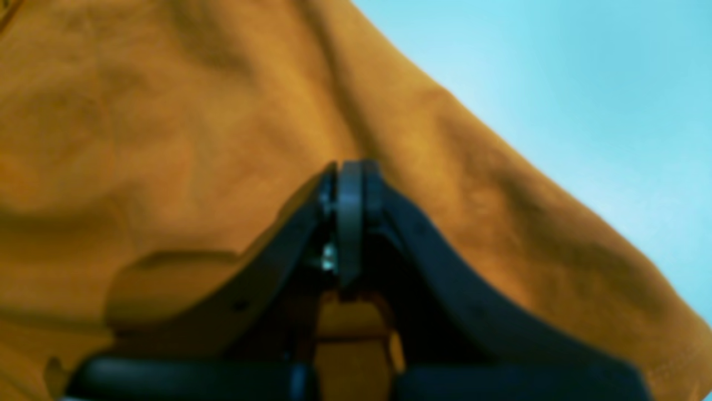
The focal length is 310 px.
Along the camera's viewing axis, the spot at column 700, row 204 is 13 centimetres out.
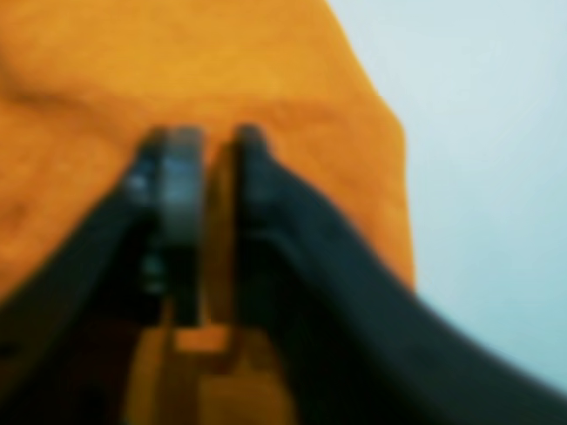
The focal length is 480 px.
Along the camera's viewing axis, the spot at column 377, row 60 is 14 centimetres out.
